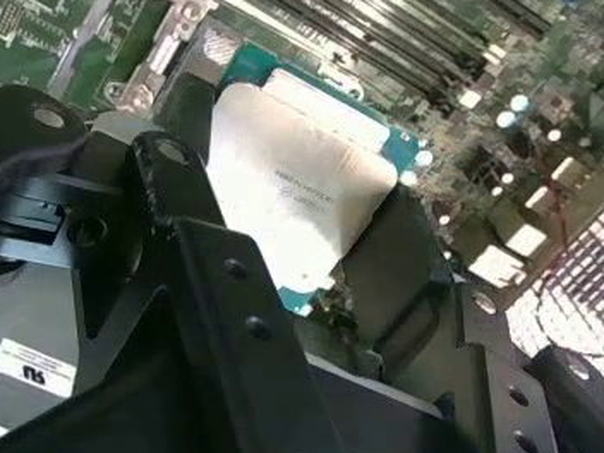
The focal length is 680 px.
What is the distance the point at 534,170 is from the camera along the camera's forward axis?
34.1cm

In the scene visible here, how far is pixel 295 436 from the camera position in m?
0.067

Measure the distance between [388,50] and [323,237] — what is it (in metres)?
0.177

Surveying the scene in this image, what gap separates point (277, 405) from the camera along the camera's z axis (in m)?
0.070

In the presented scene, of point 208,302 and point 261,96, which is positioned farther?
point 261,96

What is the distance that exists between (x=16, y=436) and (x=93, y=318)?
4.1cm

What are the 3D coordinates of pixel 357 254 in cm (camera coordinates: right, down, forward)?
(1.2, 0.6, 15.2)

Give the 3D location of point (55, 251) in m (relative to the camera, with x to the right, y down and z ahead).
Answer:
(-0.038, 0.004, 0.102)

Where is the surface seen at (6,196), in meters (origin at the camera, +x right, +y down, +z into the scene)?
(-0.043, -0.004, 0.096)

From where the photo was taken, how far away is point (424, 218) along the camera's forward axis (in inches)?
5.62

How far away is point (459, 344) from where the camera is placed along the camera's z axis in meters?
0.109

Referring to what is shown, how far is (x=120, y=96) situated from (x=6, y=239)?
21.8cm

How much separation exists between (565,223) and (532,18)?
0.098 meters

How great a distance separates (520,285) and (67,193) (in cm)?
28.0

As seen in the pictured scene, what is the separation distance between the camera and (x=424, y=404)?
3.87 inches

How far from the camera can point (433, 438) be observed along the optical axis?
0.297ft

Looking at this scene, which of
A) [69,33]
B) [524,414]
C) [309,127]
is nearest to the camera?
[524,414]

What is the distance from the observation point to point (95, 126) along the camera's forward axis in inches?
4.64

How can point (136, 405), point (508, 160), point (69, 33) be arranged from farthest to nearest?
point (508, 160) → point (69, 33) → point (136, 405)

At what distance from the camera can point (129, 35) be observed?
0.292m

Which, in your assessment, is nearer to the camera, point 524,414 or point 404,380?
point 524,414

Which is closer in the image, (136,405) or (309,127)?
(136,405)

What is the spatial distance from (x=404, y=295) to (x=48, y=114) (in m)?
0.073
